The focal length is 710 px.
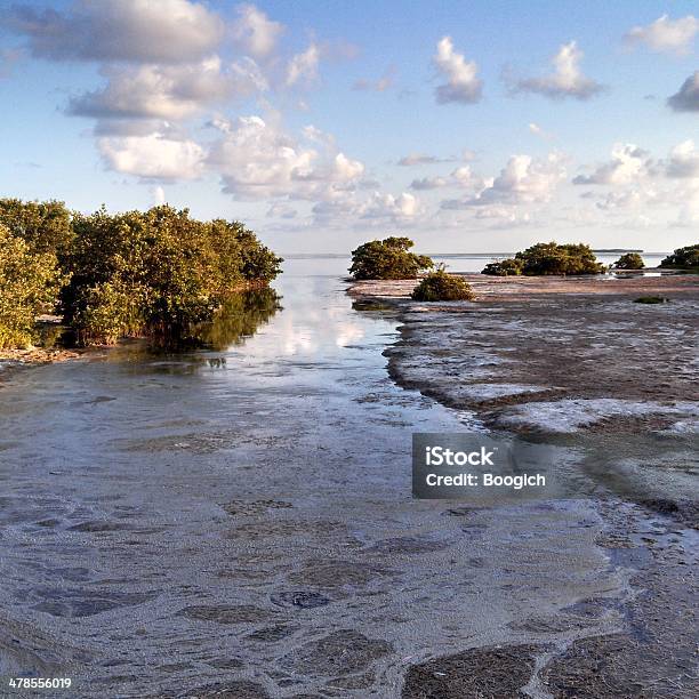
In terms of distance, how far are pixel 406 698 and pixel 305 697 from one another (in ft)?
2.81

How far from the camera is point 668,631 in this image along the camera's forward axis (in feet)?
22.9

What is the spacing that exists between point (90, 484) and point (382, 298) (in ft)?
165

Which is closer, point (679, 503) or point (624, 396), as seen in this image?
point (679, 503)

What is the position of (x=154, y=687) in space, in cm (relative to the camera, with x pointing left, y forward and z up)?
(170, 618, -294)

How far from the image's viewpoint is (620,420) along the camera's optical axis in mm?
15234

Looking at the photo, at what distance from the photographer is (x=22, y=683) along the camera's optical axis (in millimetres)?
6262

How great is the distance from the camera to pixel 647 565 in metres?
8.52

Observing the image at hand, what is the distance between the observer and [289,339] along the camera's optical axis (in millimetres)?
33688

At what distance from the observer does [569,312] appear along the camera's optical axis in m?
44.5

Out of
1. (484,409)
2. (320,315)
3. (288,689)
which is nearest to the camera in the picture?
(288,689)

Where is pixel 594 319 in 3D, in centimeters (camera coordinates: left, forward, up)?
(-1375, 3978, 170)

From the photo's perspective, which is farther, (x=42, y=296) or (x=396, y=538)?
(x=42, y=296)

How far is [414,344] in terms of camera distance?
29.8 metres

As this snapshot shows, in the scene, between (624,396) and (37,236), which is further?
(37,236)

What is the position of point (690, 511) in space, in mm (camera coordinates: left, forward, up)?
(-4873, 10133, -2310)

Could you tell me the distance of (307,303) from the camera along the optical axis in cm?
5912

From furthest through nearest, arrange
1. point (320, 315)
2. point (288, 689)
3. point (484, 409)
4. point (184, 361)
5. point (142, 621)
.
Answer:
point (320, 315)
point (184, 361)
point (484, 409)
point (142, 621)
point (288, 689)

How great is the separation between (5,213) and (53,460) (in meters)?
48.9

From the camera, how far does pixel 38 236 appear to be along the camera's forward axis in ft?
182

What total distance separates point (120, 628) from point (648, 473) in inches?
342

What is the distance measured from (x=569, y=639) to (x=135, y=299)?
29.2 m

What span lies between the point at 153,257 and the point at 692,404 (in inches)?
989
